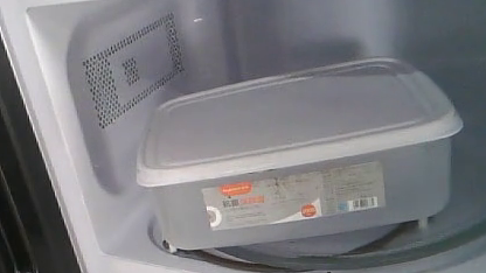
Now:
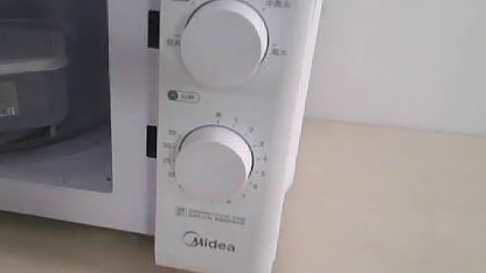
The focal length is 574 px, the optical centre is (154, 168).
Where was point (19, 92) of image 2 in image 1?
[386, 176]
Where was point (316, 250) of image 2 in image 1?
out of view
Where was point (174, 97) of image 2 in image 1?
out of view
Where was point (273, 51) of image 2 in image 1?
out of view
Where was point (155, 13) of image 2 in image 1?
out of view
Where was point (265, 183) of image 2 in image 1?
out of view
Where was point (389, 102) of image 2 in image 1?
out of view
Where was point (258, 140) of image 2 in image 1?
out of view
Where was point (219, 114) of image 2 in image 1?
out of view
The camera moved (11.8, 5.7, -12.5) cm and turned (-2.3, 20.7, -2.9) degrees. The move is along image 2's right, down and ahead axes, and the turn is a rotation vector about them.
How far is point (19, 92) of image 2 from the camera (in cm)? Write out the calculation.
Same point in image 1: (386, 176)
Lens distortion: small
Without the rotation = (386, 176) rotated by (2.3, -20.7, 2.9) degrees = (167, 159)
Disparity in x = 167 - 19 = 148 px
Pixels from centre = 167 - 154 = 13 px
Depth = (focal length × move right - pixels from centre × move ahead) / disparity = (574 × 11.8 - 13 × (-12.5)) / 148 = (6773.2 - (-162.5)) / 148 = 6935.7 / 148 = 46.9 cm
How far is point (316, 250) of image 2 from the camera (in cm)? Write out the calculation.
Same point in image 1: out of view, so can't triangulate
Depth by eye ≈ 46.6 cm
